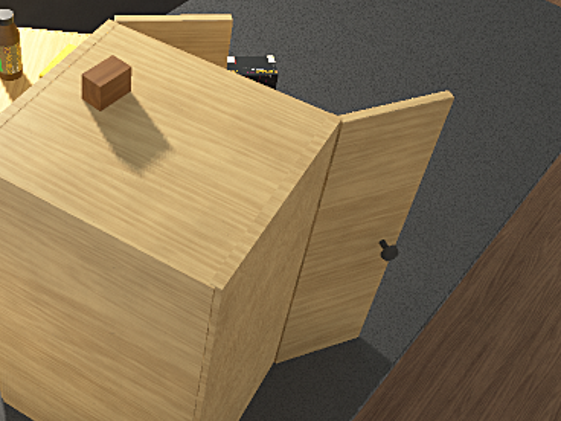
In this image, is the block at pixel 105,83 over 0.42 m away from the camera? Answer yes or no. -> yes
The spot at pixel 326,235 — depth (m)? Number only. -> 1.178
Give me the direct distance from the block at pixel 105,83 to the spot at pixel 323,333. Measure in m. Number only. -> 0.645
what is distance between the spot at pixel 543,90 and the spot at pixel 246,95
Measure in m. Number only. -> 1.203
Does the spot at pixel 543,90 fall at a range of less than 4 m from the camera? Answer yes or no. -> yes
